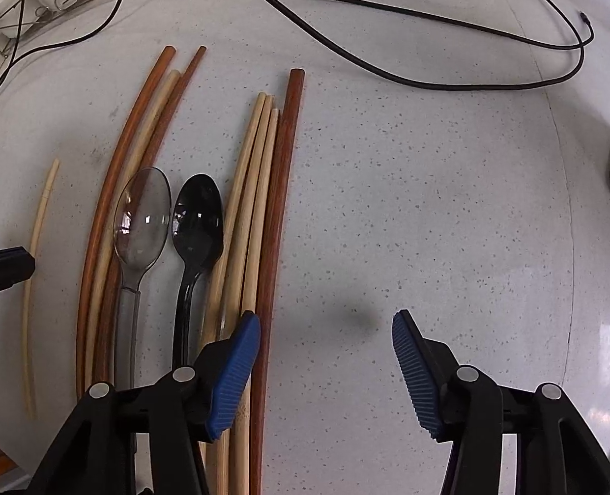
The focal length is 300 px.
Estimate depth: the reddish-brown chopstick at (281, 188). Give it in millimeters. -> 139mm
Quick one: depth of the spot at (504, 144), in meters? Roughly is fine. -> 0.14m
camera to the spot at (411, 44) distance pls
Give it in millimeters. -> 150mm
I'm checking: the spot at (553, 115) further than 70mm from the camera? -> yes
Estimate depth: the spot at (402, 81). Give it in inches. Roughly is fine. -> 6in
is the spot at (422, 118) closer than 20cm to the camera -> yes
